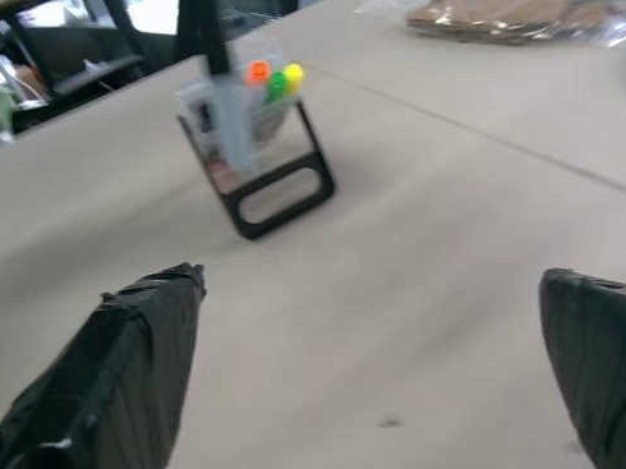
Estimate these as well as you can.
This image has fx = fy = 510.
Query: In this image, which is closer: the pen holder at (249,132) or the point at (584,358)?
Result: The point at (584,358).
Query: What's the straight distance from the point at (414,300) over to the point at (50,237)?
Result: 29.6cm.
Query: Now find how far the pen holder at (249,132) is from the point at (386,357).
Result: 14.8cm.
Query: Depth check: is the point at (558,188) in front of the point at (386,357) from the camera's point of view? True or false?
Result: False.
